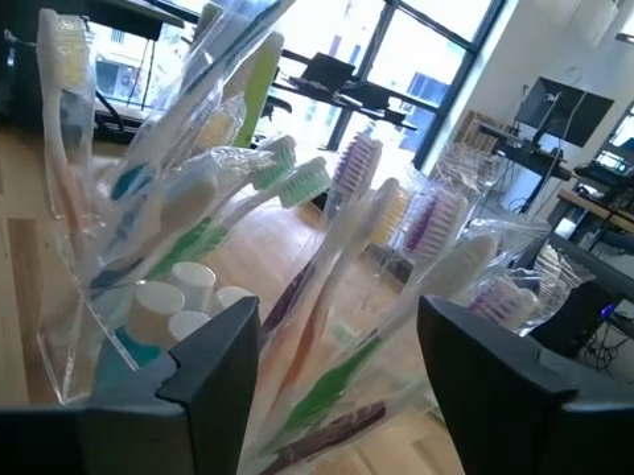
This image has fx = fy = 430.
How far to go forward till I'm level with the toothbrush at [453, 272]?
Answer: about 4.0 centimetres
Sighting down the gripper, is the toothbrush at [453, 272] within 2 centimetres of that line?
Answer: no
